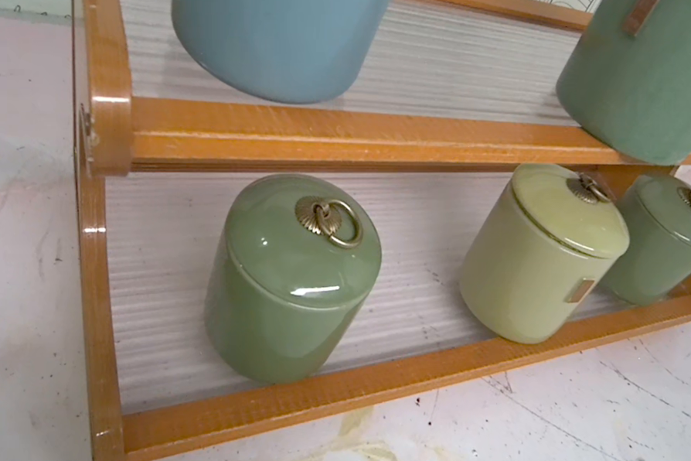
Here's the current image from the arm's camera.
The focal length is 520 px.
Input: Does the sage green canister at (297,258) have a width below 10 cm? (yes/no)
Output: yes
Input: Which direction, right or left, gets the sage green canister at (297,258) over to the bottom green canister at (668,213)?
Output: right
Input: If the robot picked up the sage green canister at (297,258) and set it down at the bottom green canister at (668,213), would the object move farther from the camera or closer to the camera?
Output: farther
